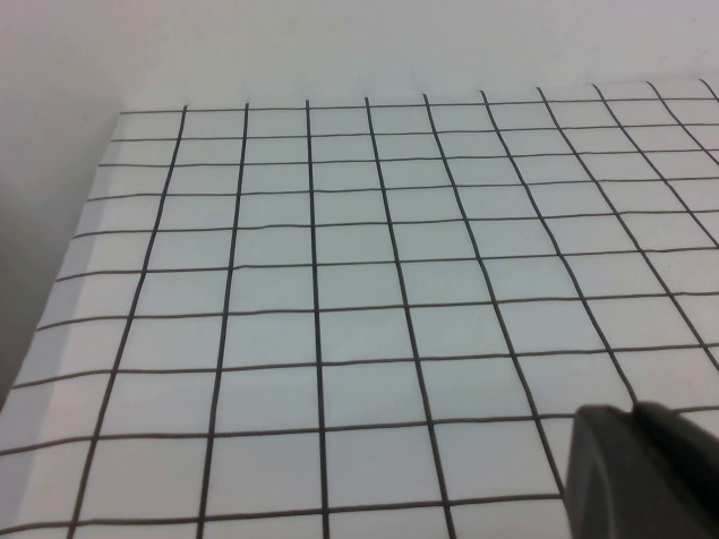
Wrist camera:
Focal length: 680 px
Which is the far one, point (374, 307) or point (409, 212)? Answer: point (409, 212)
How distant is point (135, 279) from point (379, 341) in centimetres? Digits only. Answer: 15.5
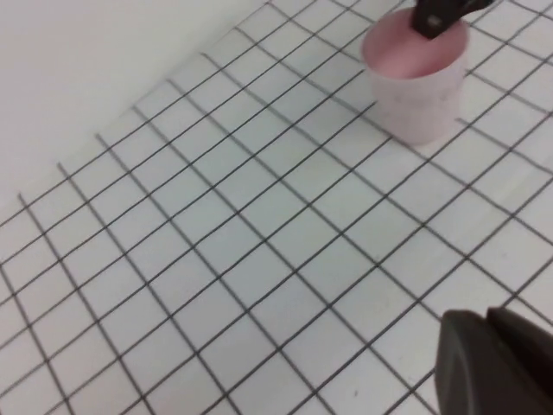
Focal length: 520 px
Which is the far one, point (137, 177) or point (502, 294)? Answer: point (137, 177)
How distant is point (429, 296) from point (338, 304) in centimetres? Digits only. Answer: 7.0
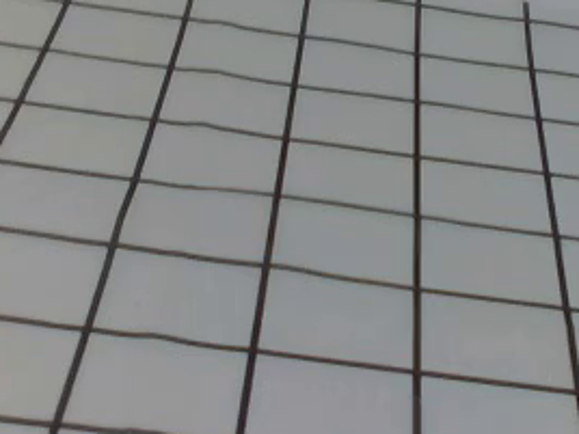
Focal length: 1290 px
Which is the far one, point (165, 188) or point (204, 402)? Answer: point (165, 188)
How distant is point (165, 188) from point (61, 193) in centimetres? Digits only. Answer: 3.5
